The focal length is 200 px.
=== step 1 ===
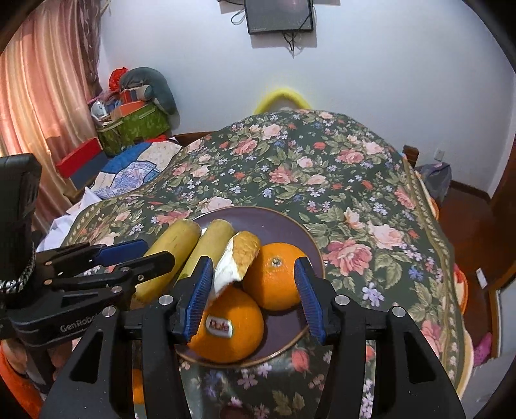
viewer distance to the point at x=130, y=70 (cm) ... 120.2
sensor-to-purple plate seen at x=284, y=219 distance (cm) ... 23.8
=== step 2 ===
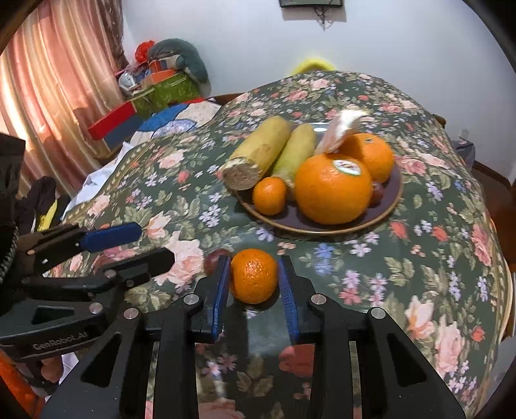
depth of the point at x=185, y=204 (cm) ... 21.8
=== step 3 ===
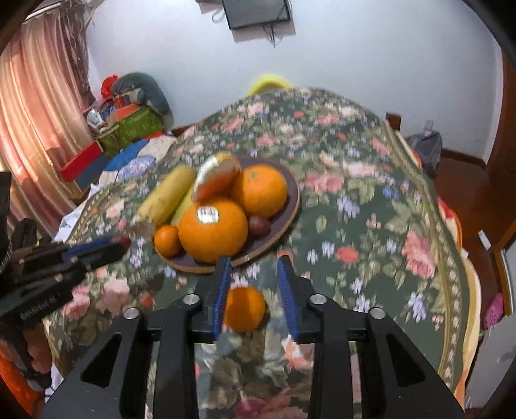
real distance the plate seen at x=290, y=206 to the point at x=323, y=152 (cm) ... 16.5
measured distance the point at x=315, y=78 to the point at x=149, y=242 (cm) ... 138.2
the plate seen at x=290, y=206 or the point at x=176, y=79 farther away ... point at x=176, y=79
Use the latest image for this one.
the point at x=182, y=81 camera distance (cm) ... 126.2
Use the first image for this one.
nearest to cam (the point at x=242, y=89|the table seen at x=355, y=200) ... table seen at x=355, y=200
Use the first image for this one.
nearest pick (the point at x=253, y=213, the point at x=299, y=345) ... point at x=299, y=345
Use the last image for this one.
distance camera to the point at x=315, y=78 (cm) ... 106.9
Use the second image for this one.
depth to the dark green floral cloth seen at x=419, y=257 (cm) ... 12.3
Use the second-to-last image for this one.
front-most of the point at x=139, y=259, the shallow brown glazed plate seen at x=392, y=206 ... point at x=139, y=259
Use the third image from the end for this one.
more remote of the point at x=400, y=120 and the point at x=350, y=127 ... point at x=400, y=120
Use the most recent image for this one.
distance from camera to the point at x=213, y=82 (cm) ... 124.3
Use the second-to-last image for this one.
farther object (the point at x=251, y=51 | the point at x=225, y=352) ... point at x=251, y=51
